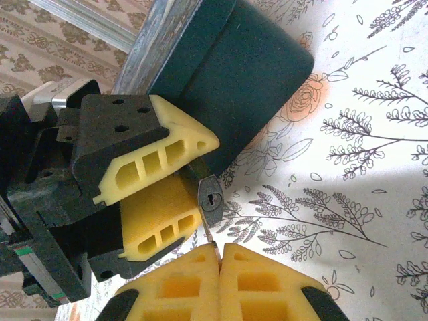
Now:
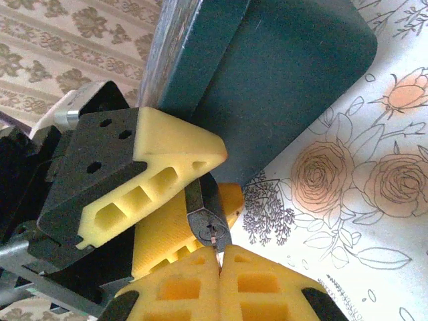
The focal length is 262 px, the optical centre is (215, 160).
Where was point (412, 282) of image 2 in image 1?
[315, 152]
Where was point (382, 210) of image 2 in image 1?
[293, 121]
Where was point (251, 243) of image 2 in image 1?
hidden
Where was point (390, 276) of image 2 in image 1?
[302, 158]
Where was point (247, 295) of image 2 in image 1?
on the gripper
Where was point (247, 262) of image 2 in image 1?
on the gripper
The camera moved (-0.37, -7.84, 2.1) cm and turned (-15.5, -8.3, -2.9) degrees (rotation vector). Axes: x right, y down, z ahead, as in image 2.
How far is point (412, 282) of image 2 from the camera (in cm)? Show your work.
Match in image 1: (315, 152)
Lens distortion: small
With the camera's turn undone = (315, 152) rotated by (15.5, 8.3, 2.9) degrees = (370, 82)
Shift in y = 82 - 282 = -200 px
Pixels from centre = 82 - 160 = -78 px
Depth = (focal length * move down - pixels from centre * move ahead) / shift = (262 * (-7.84) - (-78) * 2.1) / (-200) = (-2054.08 - (-163.8)) / (-200) = -1890.28 / (-200) = 9.5 cm
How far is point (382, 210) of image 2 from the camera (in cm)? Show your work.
Match in image 1: (293, 121)
Lens distortion: small
With the camera's turn undone = (293, 121) rotated by (15.5, 8.3, 2.9) degrees = (350, 44)
Shift in y = 44 - 210 = -166 px
Pixels from centre = 44 - 160 = -116 px
Depth = (focal length * move down - pixels from centre * move ahead) / shift = (262 * (-7.84) - (-116) * 2.1) / (-166) = (-2054.08 - (-243.6)) / (-166) = -1810.48 / (-166) = 10.9 cm
